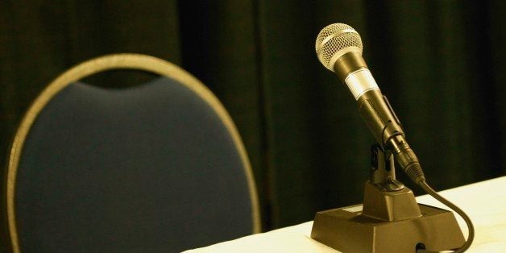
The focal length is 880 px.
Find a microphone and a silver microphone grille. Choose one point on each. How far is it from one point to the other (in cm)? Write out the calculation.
Microphone: at (367, 93), depth ≈ 93.6 cm
Silver microphone grille: at (336, 43), depth ≈ 98.0 cm
Difference in the image plane ≈ 6.4 cm
Depth difference = 98.0 - 93.6 = 4.4 cm
Distance = √(difference in the image plane² + depth difference²) = √(6.4² + 4.4²) = 7.8 cm
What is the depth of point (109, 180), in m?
1.171
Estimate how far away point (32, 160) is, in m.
1.107
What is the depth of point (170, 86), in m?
1.246
